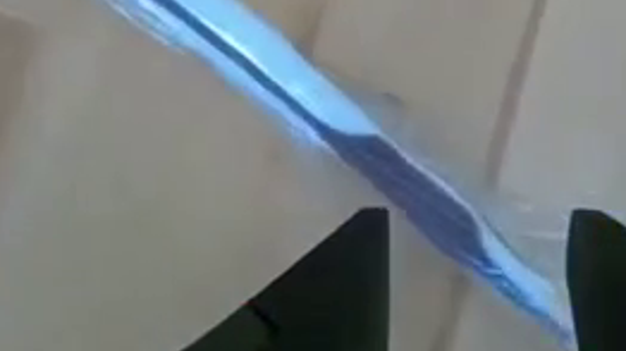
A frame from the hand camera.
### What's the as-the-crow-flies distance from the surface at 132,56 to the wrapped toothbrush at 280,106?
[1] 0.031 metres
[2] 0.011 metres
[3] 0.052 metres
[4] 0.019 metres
[1] 0.031 metres

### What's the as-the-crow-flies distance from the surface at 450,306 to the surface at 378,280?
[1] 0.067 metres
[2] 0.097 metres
[1] 0.067 metres

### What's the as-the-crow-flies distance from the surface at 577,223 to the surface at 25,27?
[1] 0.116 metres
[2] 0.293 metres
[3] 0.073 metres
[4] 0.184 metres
[1] 0.116 metres

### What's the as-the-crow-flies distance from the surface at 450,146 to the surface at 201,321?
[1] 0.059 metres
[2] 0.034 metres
[1] 0.059 metres

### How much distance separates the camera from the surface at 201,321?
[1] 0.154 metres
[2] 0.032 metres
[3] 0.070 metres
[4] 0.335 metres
[1] 0.154 metres

